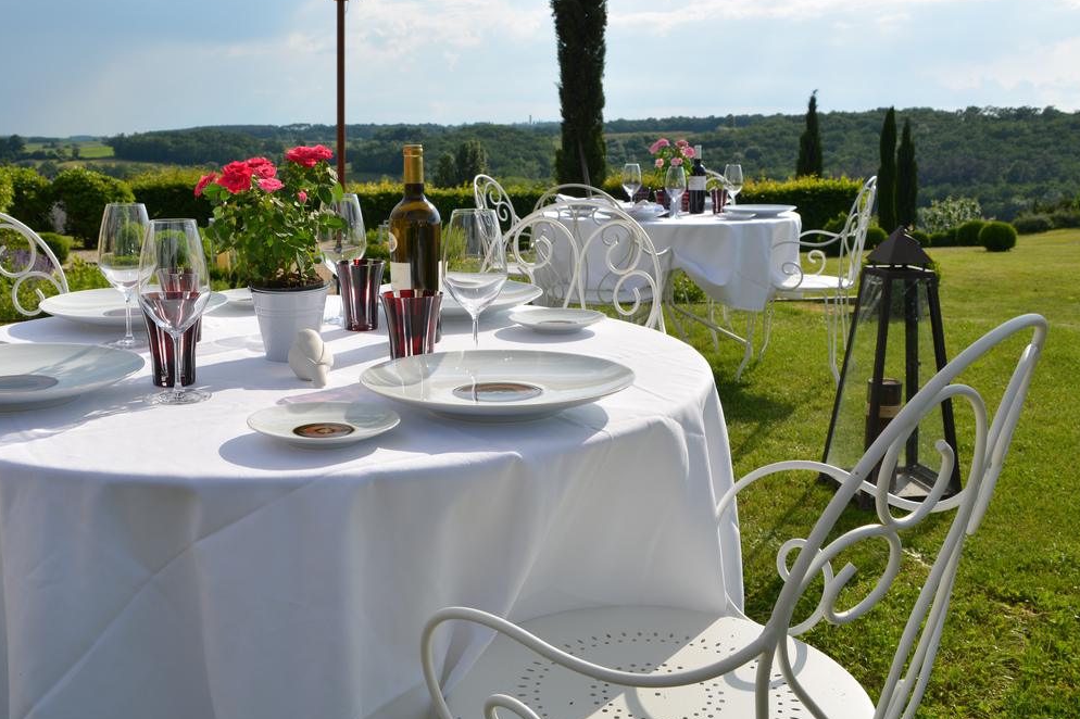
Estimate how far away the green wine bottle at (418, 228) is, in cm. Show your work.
Edge pixels: (415, 144), (415, 290)
True size ≈ 32.8 cm
Apparent size = 290 − 144 = 146 px
Focal length ≈ 900 px
Depth = focal length × true size ÷ apparent size = 900 × 32.8 ÷ 146 = 202.2 cm
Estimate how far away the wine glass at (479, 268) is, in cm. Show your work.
Edge pixels: (475, 208), (475, 346)
True size ≈ 28.8 cm
Apparent size = 346 − 208 = 138 px
Depth = focal length × true size ÷ apparent size = 900 × 28.8 ÷ 138 = 187.8 cm
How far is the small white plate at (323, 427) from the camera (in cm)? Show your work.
Edge pixels: (247, 424), (399, 424)
True size ≈ 23.0 cm
Apparent size = 399 − 247 = 152 px
Depth = focal length × true size ÷ apparent size = 900 × 23.0 ÷ 152 = 136.2 cm
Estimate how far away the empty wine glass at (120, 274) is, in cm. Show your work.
Edge pixels: (125, 202), (119, 347)
True size ≈ 28.9 cm
Apparent size = √((125 − 119)² + (347 − 202)²) = 145 px
Depth = focal length × true size ÷ apparent size = 900 × 28.9 ÷ 145 = 179.4 cm
